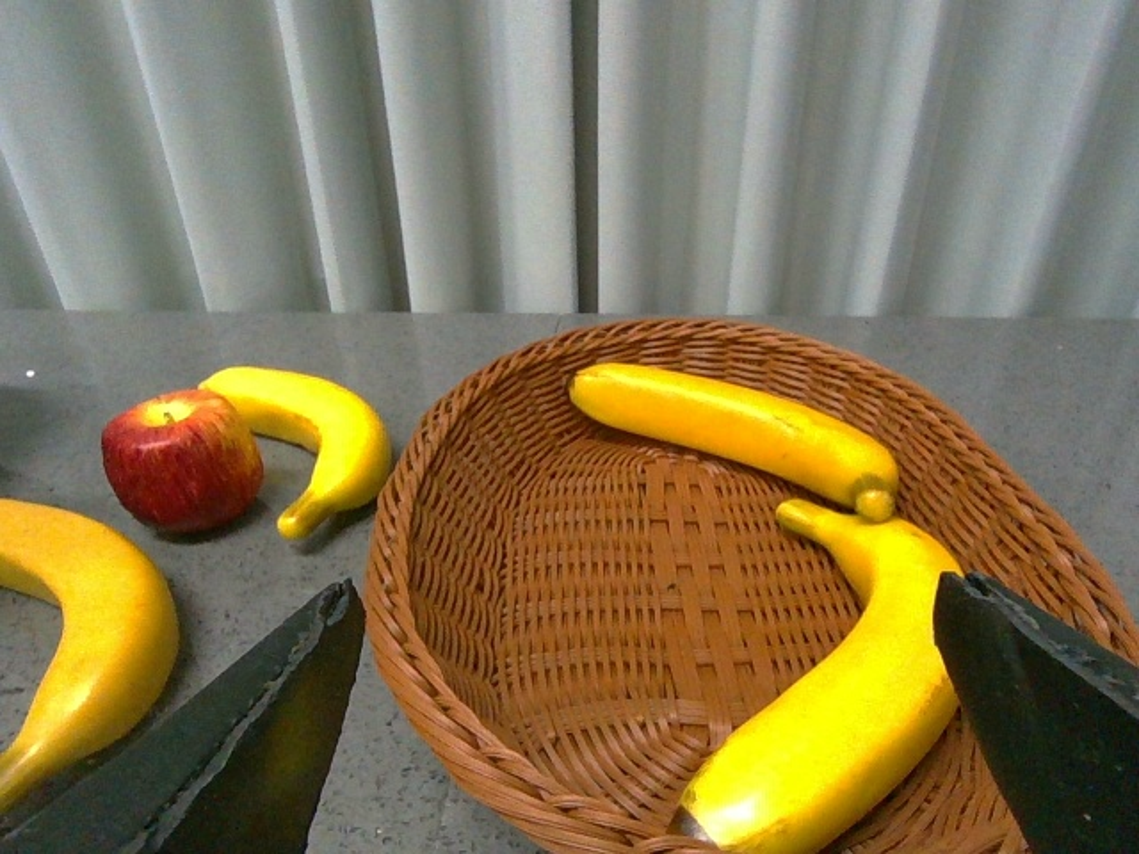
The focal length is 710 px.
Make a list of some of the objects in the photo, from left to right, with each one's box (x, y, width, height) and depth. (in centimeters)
yellow banana: [0, 498, 178, 315]; 26.2 cm
red apple: [101, 388, 162, 146]; 34.6 cm
yellow banana: [199, 367, 193, 172]; 38.8 cm
brown wicker basket: [365, 320, 774, 534]; 30.5 cm
yellow banana: [570, 363, 329, 158]; 34.9 cm
yellow banana: [673, 500, 288, 354]; 20.3 cm

